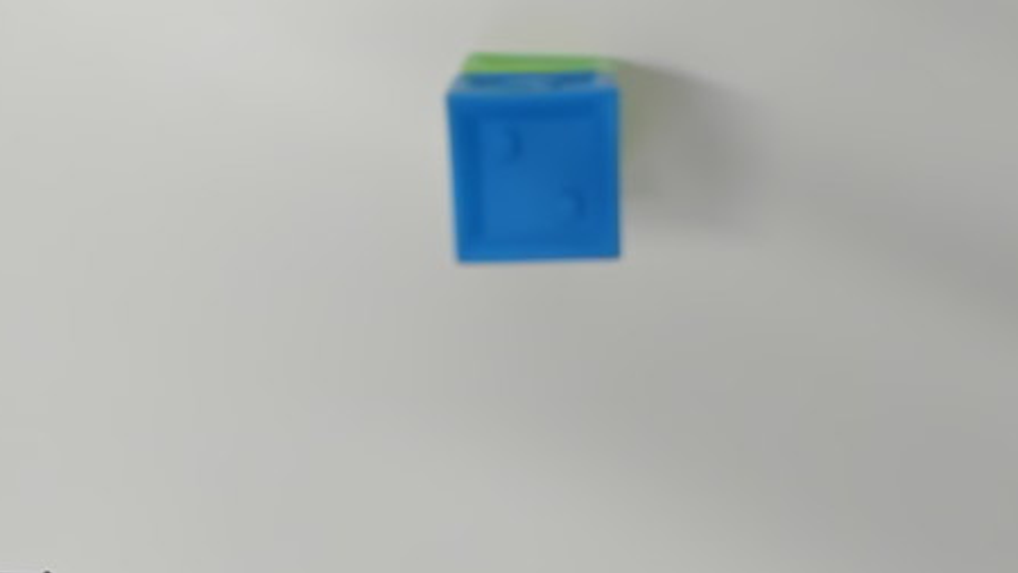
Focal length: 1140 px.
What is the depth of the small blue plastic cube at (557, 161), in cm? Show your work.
Real size ≈ 5.2 cm
Edges: (453, 161), (618, 161)
Size in the image = 618 - 453 = 165 px
Distance from the camera = focal length · real size / size in the image = 1140 · 5.2 / 165 = 35.9 cm
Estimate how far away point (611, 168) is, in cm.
35.7
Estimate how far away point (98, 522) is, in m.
0.505
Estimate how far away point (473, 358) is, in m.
0.484
